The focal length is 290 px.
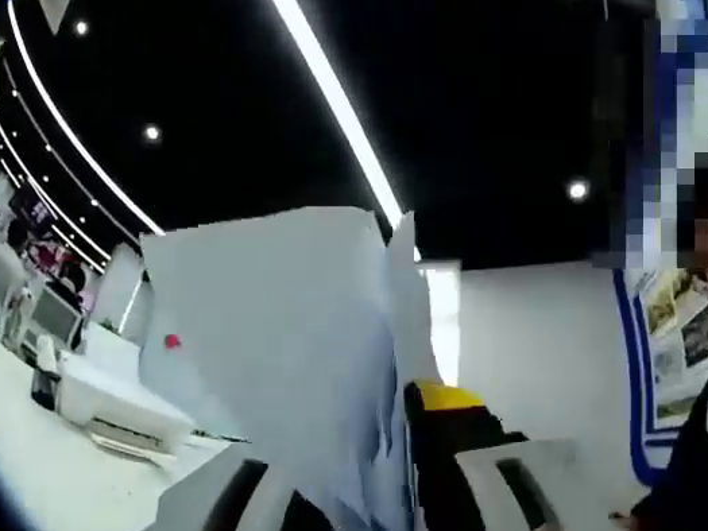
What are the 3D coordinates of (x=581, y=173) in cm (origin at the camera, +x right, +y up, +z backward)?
(206.1, 81.5, -186.4)

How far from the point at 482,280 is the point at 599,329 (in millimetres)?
1374

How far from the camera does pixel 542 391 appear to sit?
1882 millimetres

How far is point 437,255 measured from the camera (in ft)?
10.763

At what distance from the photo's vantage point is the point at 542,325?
7.206ft

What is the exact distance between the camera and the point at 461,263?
115.87 inches

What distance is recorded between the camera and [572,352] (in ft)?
6.314

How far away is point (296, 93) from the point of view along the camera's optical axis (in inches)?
76.09

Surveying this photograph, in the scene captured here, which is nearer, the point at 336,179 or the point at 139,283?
the point at 336,179

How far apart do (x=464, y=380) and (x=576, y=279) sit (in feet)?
5.117

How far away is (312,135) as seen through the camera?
229.1cm

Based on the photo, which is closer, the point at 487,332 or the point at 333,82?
the point at 333,82

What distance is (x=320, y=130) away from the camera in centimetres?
223.2

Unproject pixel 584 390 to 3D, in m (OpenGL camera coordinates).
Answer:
(1.972, -1.140, -1.687)

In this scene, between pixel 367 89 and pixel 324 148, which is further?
pixel 324 148

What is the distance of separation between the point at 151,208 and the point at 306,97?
10.012ft

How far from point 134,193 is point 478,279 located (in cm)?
461.2
